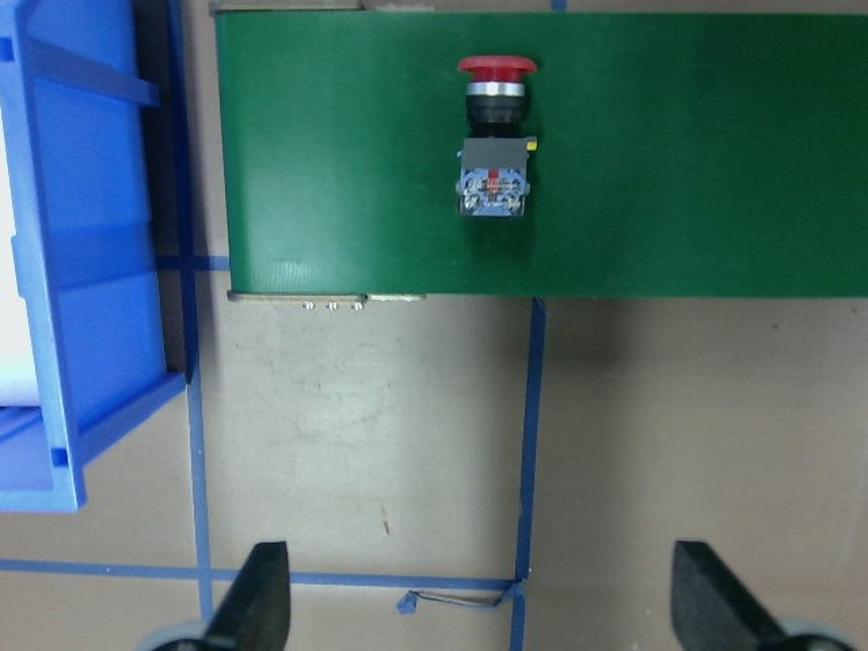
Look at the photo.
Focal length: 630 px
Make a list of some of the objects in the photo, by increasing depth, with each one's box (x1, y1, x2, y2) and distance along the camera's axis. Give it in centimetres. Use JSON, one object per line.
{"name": "blue plastic bin", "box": [0, 0, 184, 511], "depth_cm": 32.3}
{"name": "red emergency stop button", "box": [458, 56, 537, 83], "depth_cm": 33.0}
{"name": "green conveyor belt", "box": [217, 12, 868, 297], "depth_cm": 34.1}

